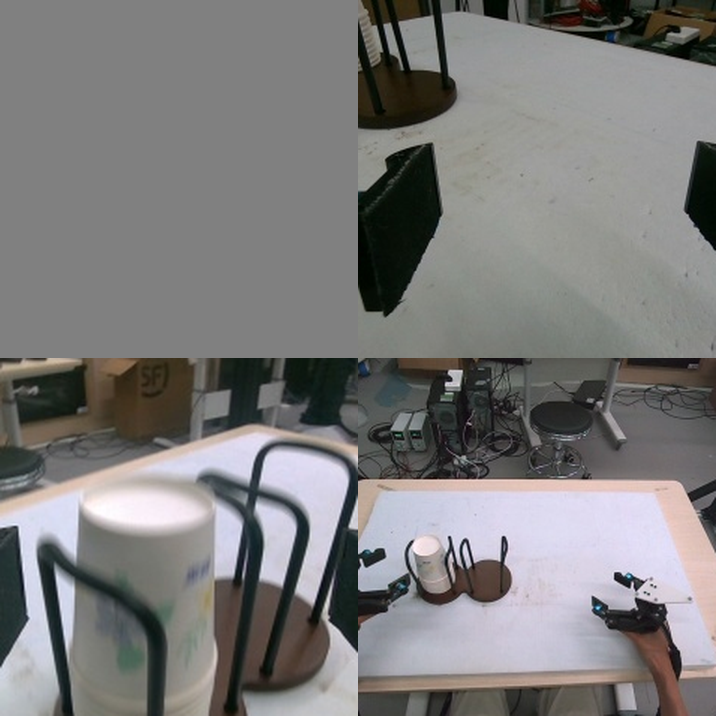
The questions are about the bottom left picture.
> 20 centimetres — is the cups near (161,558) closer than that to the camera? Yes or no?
Yes.
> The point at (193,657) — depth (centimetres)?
16.9
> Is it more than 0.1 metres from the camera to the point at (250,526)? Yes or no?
Yes.
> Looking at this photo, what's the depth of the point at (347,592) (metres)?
0.103
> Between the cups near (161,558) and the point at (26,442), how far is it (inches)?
98.7
